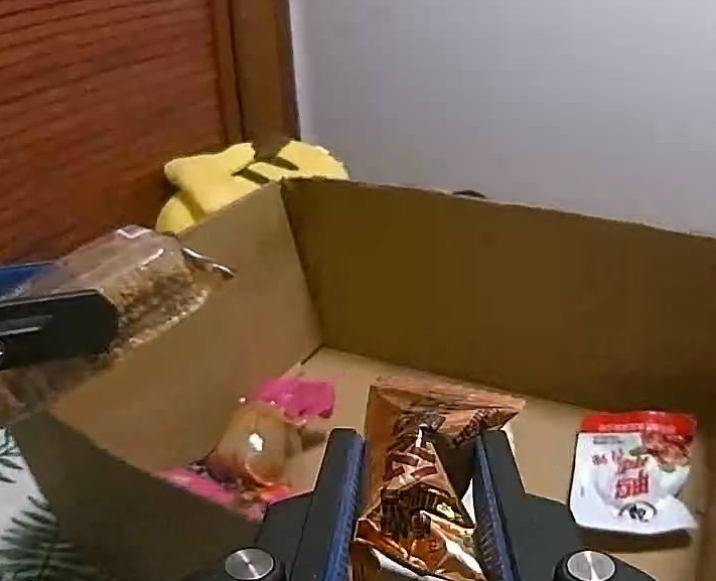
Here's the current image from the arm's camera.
How far do you reckon the surface at 355,154 is from the surface at 432,353?
200.9 centimetres
How far off is the surface at 355,154 from whoever took this picture?
233.0 centimetres
Does the surface at 73,483 appear deeper in the image than the surface at 238,435?
no
Depth estimate for the surface at 221,105, please.
119.8 centimetres
